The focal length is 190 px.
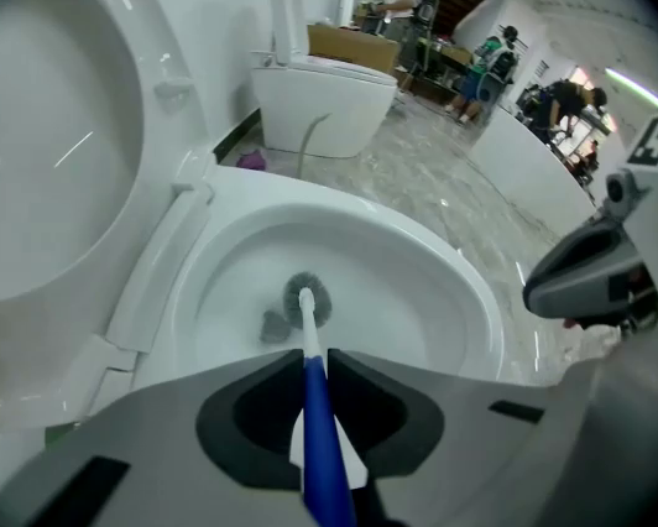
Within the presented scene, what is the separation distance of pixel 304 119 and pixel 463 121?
3.01m

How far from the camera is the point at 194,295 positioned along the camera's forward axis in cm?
18.5

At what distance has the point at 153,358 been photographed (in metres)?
0.13

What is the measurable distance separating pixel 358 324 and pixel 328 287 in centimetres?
9.2

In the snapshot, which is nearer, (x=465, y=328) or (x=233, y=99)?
(x=465, y=328)

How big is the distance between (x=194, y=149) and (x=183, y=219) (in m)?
0.10

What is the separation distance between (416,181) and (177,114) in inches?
45.38

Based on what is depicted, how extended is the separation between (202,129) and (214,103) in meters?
0.78

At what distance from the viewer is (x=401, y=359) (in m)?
0.30

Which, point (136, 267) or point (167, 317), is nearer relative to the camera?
point (136, 267)

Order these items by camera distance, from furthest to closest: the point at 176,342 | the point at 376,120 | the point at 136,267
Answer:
the point at 376,120 → the point at 176,342 → the point at 136,267

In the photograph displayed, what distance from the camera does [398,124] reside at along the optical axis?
143.5 centimetres

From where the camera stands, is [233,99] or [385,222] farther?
[233,99]

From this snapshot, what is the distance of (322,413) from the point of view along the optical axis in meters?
0.08

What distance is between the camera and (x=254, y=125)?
997 mm

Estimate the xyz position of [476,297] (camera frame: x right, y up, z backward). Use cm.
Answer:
(21.2, -4.9, -23.2)

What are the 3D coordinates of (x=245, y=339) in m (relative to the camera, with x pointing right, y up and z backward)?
(-0.160, -0.149, -0.328)

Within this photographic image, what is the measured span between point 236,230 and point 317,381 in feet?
0.67

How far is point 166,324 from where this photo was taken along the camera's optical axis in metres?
0.15

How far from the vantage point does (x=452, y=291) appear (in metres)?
0.26

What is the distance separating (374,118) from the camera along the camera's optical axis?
78.0 cm

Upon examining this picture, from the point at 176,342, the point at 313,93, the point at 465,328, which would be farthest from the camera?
the point at 313,93

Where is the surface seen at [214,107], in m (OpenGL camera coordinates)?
(-0.501, 0.713, -0.602)
